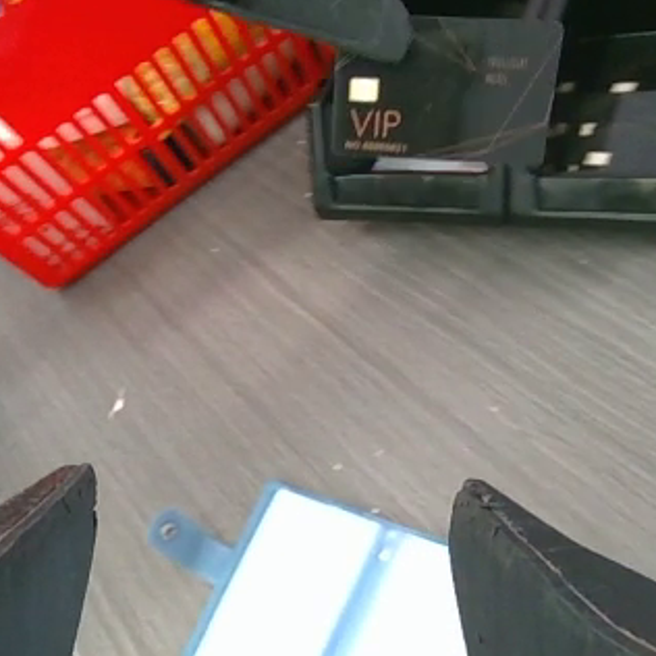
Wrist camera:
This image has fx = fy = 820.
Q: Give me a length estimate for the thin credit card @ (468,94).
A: about 8.7 cm
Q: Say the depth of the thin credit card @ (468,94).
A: about 32.8 cm
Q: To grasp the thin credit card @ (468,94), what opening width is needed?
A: about 5.3 cm
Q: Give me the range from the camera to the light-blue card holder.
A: about 37.4 cm
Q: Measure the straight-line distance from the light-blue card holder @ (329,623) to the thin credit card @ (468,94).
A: about 23.8 cm
